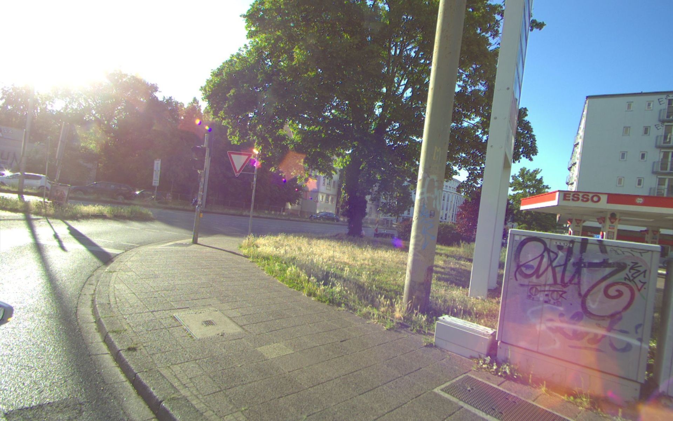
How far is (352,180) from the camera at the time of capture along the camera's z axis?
716 inches

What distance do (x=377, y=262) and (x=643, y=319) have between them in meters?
6.80

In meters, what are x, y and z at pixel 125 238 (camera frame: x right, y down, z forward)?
(-6.63, 0.54, 10.80)

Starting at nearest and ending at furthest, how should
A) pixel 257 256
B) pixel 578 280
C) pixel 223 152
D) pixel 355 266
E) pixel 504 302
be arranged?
pixel 578 280 → pixel 504 302 → pixel 355 266 → pixel 257 256 → pixel 223 152

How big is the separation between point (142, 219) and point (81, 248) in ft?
34.7

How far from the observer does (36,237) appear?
341 inches

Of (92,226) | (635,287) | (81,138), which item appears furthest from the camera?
(81,138)

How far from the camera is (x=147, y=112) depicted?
49.0 m

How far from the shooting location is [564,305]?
10.6 feet

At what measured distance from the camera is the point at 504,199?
7.59m

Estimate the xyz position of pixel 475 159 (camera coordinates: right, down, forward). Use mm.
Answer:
(4997, -2110, 12618)

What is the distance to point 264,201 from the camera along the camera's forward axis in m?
60.0

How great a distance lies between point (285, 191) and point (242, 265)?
155 feet

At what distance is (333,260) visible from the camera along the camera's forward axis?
28.2ft

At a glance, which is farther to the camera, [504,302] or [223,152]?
[223,152]

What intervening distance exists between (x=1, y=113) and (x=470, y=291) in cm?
9049

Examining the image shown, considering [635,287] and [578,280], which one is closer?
[635,287]

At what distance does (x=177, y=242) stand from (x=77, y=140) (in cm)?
3661

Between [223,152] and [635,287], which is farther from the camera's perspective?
[223,152]

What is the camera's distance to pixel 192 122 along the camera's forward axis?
49.8 m

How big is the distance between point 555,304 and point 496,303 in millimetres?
2644

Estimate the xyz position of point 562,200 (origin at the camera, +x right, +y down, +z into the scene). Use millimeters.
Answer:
(14290, -1162, 21978)

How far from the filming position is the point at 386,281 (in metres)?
6.70
